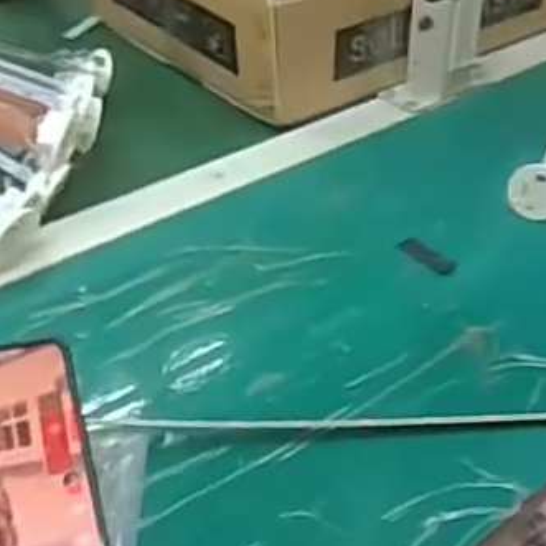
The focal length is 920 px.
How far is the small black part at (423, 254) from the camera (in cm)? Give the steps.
Edges: (401, 240), (453, 273)
True size: about 4.0 cm
Size in pixels = sqrt((453 - 401)^2 + (273 - 240)^2) = 62 px
Distance from the camera = focal length * true size / size in pixels = 920 * 4.0 / 62 = 59.4 cm
